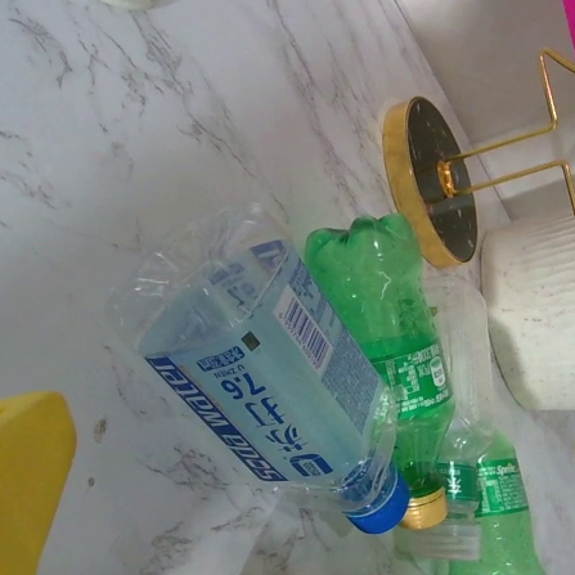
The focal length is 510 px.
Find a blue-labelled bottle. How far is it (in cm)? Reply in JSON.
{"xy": [223, 310], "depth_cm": 15.4}
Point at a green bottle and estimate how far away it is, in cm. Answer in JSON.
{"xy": [365, 266], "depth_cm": 24.9}
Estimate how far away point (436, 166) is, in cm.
44.0
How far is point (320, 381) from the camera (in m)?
0.177
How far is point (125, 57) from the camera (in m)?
0.210
